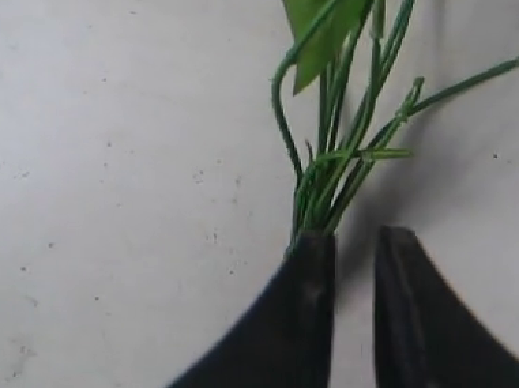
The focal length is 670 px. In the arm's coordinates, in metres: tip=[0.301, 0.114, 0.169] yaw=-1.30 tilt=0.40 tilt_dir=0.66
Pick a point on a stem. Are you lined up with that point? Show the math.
Stem: pixel (335, 169)
Where the gripper would land: (415, 172)
Gap right in the image ≈ -0.029 m
Gap up in the image ≈ 0.005 m
Image right, in the arm's axes = (cos(yaw), sin(yaw)) = (cos(-1.30), sin(-1.30)) = (0.267, -0.964)
Image up, in the arm's axes = (-sin(yaw), cos(yaw)) = (0.964, 0.267)
Move = gap right × image right + gap up × image up = -0.029 × (0.267, -0.964) + 0.005 × (0.964, 0.267) = (-0.003, 0.029) m
New position = tip + move = (0.301, 0.114) + (-0.003, 0.029) = (0.298, 0.143) m
Distance to move = √((-0.003)² + 0.029²) = 0.029 m
Lined up (within 0.02 m)? 0.029 ≥ 0.02, so no
